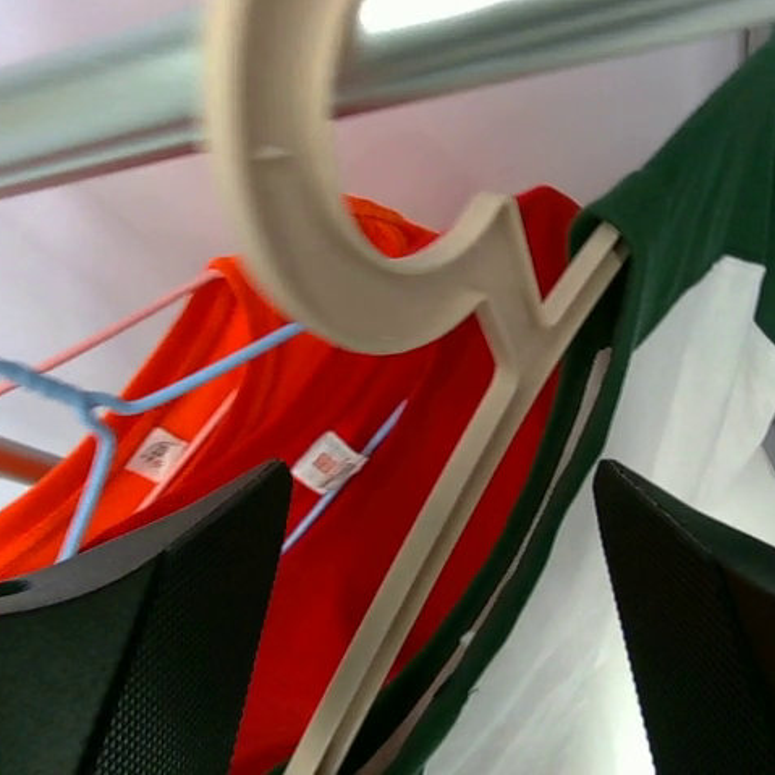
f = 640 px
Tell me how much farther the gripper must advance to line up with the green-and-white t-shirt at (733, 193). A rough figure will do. 13 cm
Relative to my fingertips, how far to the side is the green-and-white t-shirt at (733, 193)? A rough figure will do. Right by 11 cm
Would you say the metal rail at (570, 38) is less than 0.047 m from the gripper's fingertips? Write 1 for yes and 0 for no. 0
